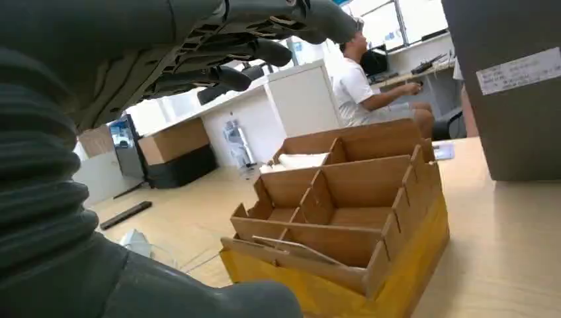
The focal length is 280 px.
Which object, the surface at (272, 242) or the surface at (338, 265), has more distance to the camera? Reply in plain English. That's the surface at (272, 242).
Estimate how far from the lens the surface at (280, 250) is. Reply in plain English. 0.261m or so.
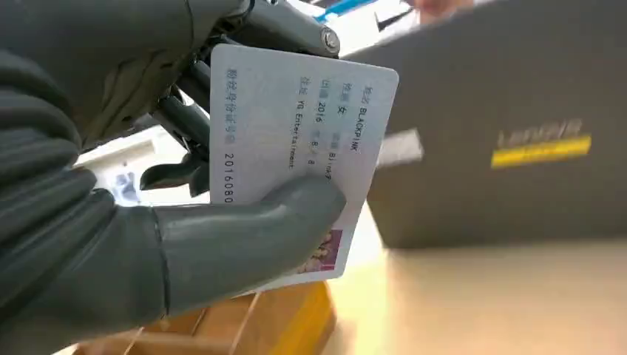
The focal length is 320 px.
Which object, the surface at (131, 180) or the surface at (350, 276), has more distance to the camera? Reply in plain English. That's the surface at (131, 180).
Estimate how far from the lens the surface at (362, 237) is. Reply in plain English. 0.468m or so.
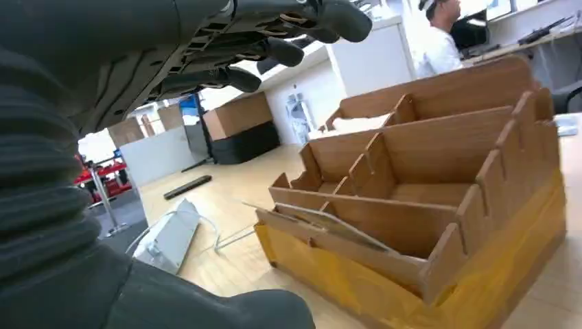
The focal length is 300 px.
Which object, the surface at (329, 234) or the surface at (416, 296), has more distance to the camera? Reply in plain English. That's the surface at (329, 234).
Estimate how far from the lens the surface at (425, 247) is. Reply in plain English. 0.171m or so.
